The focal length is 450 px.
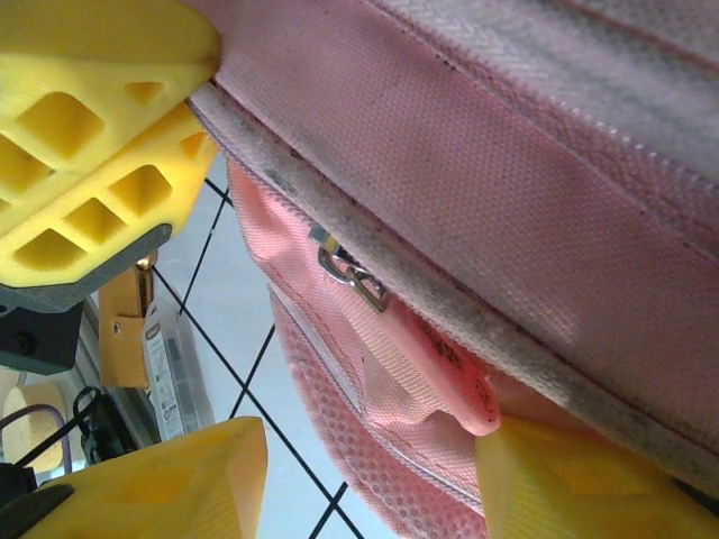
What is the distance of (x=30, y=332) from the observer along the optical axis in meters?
0.12

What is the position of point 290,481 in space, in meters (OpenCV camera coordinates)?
(-0.044, 0.132, 0.281)

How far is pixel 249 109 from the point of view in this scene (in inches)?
3.14

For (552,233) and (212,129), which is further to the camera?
(212,129)

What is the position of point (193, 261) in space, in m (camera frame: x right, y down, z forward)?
(-0.133, -0.011, 0.356)

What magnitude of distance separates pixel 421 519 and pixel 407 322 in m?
0.05

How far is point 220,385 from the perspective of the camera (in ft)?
1.08

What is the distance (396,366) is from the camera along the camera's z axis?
93 millimetres

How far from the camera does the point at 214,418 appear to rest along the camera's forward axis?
33.3cm

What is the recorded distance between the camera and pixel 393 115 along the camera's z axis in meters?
0.07

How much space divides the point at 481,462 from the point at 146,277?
37.3 centimetres

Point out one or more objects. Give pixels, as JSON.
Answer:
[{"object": "metal zip slider", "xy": [354, 281]}]

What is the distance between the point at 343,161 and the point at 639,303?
4.9 centimetres

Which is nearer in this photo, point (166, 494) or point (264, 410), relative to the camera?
point (166, 494)

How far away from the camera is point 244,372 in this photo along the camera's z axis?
31.2 cm

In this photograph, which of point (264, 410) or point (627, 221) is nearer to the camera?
point (627, 221)

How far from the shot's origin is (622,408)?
0.06 m

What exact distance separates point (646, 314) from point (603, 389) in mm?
12
